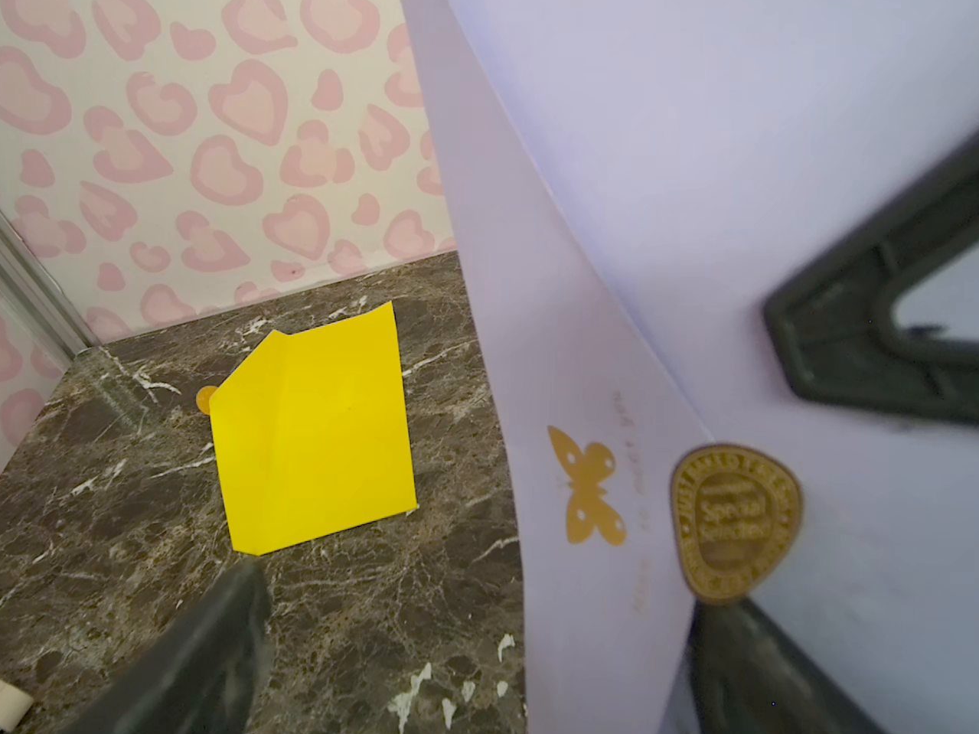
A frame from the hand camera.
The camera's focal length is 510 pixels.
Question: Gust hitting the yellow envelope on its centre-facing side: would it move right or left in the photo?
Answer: left

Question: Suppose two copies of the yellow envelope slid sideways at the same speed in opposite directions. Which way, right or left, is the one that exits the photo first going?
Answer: left

